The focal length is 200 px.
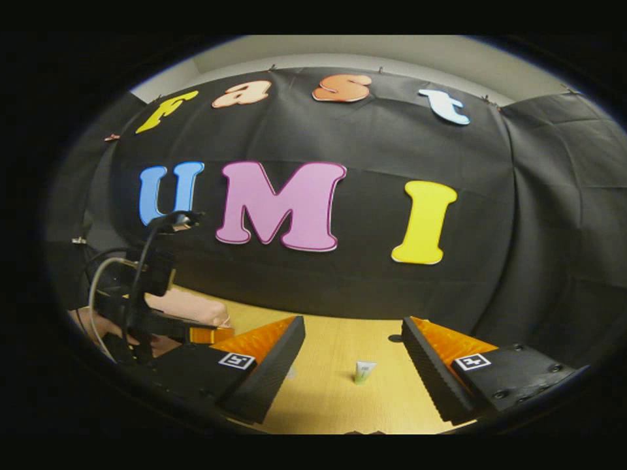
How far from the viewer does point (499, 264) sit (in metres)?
0.474

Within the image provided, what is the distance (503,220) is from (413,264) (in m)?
0.416

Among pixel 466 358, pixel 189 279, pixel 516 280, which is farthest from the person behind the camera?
pixel 189 279

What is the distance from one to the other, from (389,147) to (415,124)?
0.144 metres

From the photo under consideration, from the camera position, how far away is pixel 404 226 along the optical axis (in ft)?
1.660

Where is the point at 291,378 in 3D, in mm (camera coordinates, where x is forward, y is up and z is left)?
(316, -349, 71)

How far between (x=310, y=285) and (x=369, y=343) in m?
0.267

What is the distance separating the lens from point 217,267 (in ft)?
2.019

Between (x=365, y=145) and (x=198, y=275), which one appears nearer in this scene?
(x=365, y=145)

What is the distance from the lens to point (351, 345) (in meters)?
0.465

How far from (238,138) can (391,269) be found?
26.44 inches

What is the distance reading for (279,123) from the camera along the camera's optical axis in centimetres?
48.7

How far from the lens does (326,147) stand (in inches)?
19.26

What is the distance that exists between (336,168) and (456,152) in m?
0.392

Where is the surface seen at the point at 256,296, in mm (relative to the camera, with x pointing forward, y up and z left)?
(622, -229, 203)

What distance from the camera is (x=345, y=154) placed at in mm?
487

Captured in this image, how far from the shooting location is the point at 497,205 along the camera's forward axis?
1.447ft

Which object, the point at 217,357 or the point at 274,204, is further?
the point at 274,204

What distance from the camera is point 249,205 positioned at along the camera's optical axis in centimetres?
54.5

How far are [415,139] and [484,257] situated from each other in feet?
1.674

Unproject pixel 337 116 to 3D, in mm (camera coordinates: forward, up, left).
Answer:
(468, 396, -46)

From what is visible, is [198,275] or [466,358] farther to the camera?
[198,275]

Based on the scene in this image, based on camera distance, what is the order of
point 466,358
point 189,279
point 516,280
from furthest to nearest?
point 189,279
point 516,280
point 466,358
